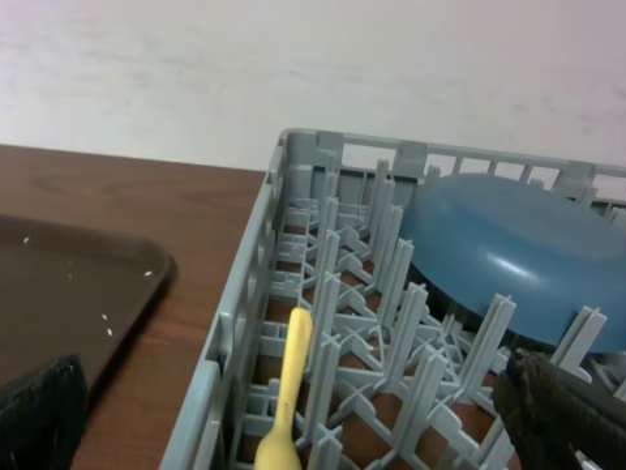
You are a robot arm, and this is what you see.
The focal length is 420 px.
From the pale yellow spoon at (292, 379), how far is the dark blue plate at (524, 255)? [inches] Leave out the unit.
7.0
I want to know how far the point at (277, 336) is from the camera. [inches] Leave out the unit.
12.6
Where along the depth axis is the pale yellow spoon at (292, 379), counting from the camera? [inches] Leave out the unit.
10.5
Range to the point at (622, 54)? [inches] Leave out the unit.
20.6
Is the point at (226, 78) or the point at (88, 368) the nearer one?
point at (88, 368)
